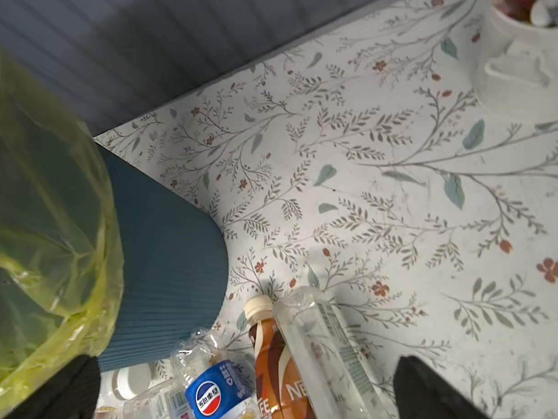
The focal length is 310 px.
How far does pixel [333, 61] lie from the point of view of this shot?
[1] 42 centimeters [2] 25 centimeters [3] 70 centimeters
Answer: 1
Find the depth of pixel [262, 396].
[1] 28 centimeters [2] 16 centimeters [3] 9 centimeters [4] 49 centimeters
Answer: 1
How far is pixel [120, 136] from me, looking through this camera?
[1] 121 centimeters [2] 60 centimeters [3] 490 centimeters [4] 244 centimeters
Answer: 2
